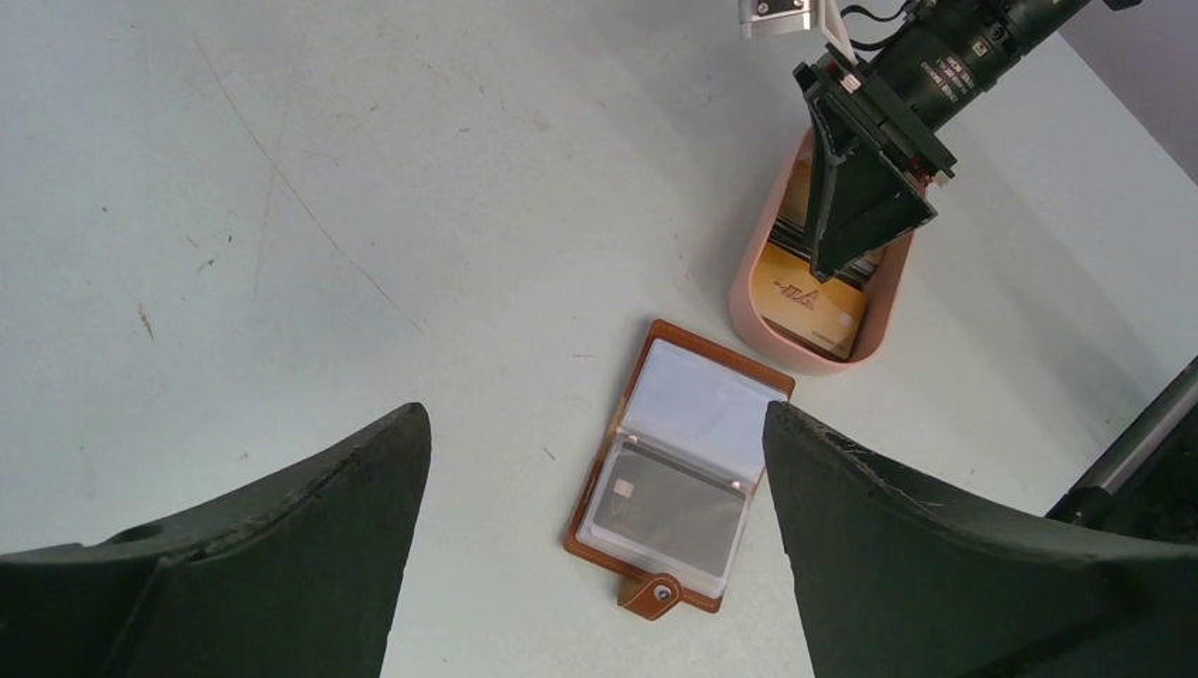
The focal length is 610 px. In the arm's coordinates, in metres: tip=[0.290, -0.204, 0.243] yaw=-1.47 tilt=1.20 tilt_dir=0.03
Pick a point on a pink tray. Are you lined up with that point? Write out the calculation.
Pink tray: pixel (772, 345)
Going straight down, the gripper lands at: (531, 488)
Offset right in the image ≈ 0.154 m
Offset up in the image ≈ 0.091 m
Image right, in the arm's axes = (cos(yaw), sin(yaw)) = (cos(-1.47), sin(-1.47)) = (0.101, -0.995)
Image up, in the arm's axes = (-sin(yaw), cos(yaw)) = (0.995, 0.101)
Move = offset right × image right + offset up × image up = 0.154 × (0.101, -0.995) + 0.091 × (0.995, 0.101) = (0.106, -0.144) m
Goal = tip + move = (0.290, -0.204) + (0.106, -0.144) = (0.396, -0.348) m
Distance to move = √(0.106² + (-0.144)²) = 0.179 m
Lined up (within 0.02 m)? 0.179 ≥ 0.02, so no
